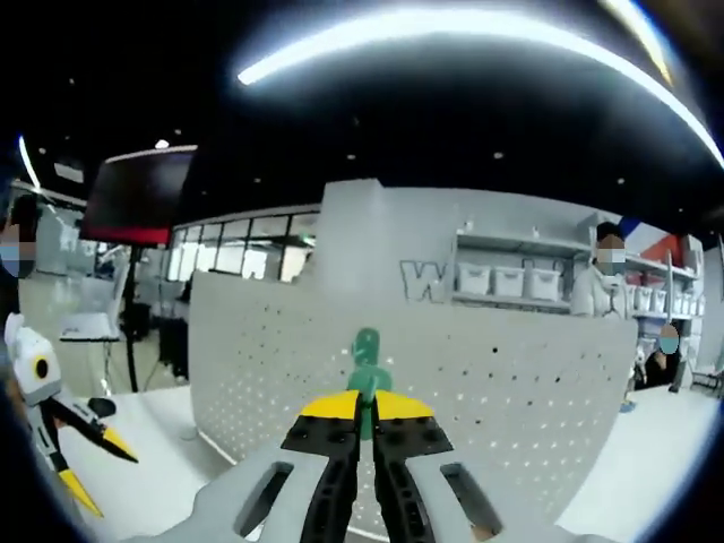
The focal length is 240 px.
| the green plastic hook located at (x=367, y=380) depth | 13cm |
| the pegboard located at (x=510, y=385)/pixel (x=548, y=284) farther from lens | pixel (x=548, y=284) |
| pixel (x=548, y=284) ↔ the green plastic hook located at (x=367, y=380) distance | 213cm |
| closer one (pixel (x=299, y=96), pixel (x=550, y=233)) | pixel (x=299, y=96) |
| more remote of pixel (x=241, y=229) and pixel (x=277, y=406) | pixel (x=241, y=229) |
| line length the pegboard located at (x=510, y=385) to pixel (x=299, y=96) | 247cm |
